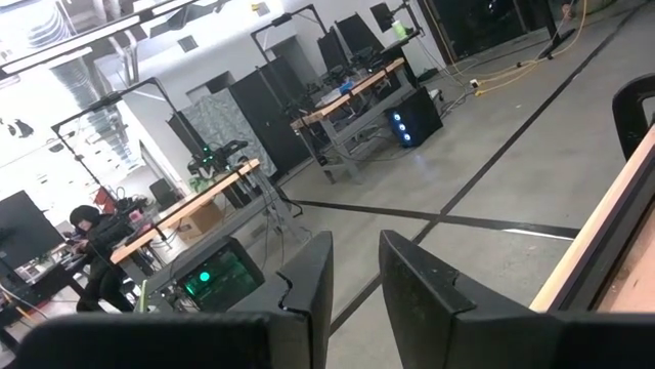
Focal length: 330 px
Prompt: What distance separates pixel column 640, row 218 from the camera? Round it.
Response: Roughly 0.3 meters

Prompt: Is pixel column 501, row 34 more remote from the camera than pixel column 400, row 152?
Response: Yes

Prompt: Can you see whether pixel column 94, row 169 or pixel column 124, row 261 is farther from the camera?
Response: Pixel column 94, row 169

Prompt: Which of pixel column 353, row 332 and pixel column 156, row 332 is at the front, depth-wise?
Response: Pixel column 156, row 332

